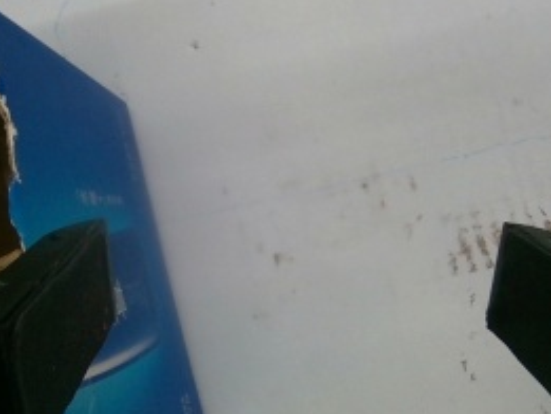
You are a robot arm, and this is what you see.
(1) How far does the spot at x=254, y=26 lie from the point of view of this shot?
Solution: 0.312 m.
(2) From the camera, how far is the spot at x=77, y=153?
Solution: 0.207 m.
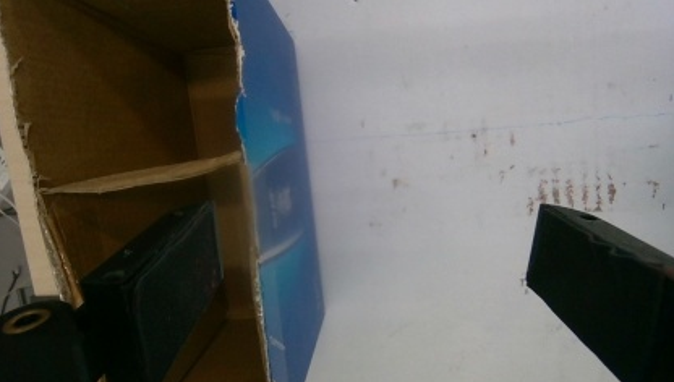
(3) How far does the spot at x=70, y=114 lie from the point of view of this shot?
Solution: 0.177 m.
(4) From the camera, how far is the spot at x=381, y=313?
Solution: 0.325 m.
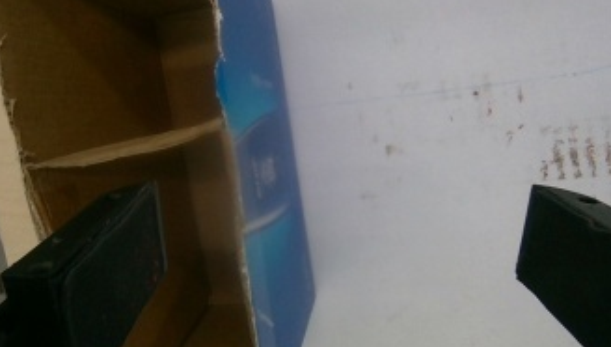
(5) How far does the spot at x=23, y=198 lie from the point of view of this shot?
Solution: 0.384 m.
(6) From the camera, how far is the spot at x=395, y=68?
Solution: 0.309 m.
